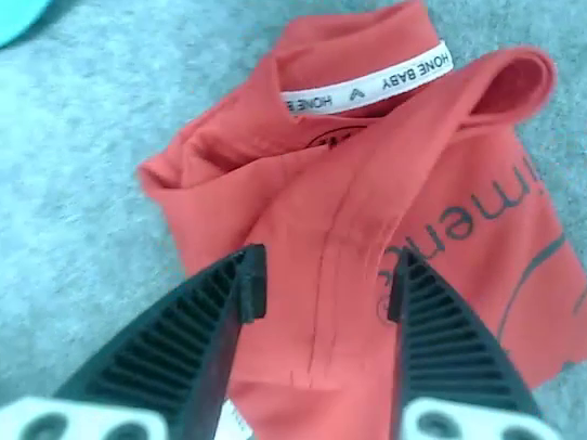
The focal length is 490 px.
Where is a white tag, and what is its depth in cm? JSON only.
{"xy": [381, 85], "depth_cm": 16.5}
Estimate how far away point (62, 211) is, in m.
0.20
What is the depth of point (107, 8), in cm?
18.0
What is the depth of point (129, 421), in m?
0.07
